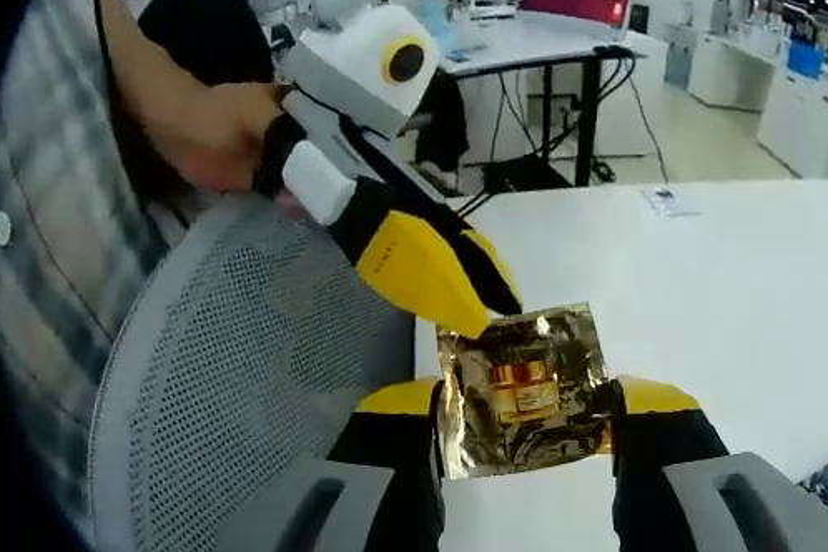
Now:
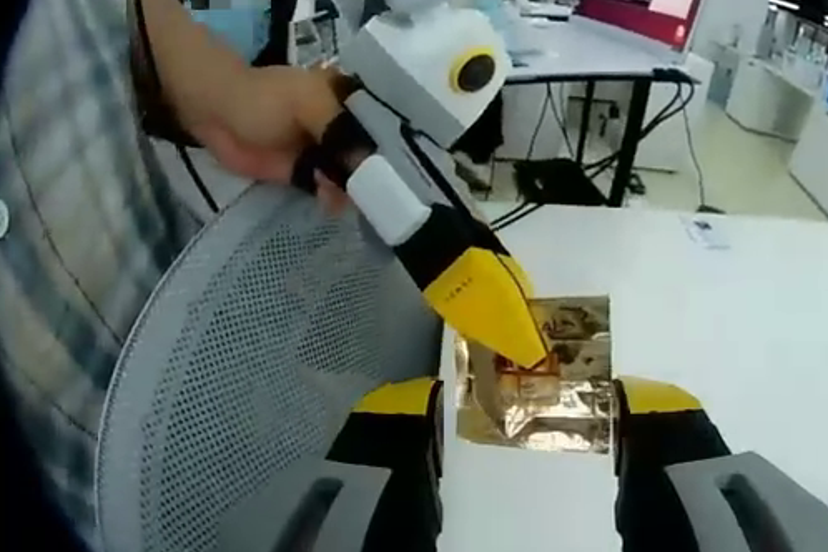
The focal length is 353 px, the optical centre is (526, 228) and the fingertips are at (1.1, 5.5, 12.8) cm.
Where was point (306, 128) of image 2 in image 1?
[250, 129]
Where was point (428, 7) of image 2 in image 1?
[353, 9]
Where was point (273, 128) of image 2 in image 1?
[225, 135]
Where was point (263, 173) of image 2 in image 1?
[227, 183]
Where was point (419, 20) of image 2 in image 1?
[347, 23]
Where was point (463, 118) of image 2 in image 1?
[401, 108]
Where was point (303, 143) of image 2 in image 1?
[256, 149]
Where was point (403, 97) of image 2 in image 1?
[339, 95]
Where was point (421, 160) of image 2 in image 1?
[357, 146]
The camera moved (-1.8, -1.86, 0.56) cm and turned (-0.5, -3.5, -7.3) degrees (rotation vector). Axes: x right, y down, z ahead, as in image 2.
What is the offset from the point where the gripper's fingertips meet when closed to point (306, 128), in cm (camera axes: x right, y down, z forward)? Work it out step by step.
In image 1: (250, 129)
Lens distortion: too large to triangulate
Depth: about 13.7 cm
Right of the camera: about -10.3 cm
Down from the camera: about -4.7 cm
Offset = (right, down, depth) - fingertips = (-10.3, -4.7, 13.7) - (1.1, 5.5, 12.8) = (-11.4, -10.2, 0.9) cm
Between the fingers? no
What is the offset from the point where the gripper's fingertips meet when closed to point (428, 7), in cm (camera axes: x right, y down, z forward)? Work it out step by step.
In image 1: (353, 9)
Lens distortion: too large to triangulate
Depth: about 13.7 cm
Right of the camera: about -4.6 cm
Down from the camera: about -10.4 cm
Offset = (right, down, depth) - fingertips = (-4.6, -10.4, 13.7) - (1.1, 5.5, 12.8) = (-5.7, -15.9, 0.9) cm
Between the fingers? no
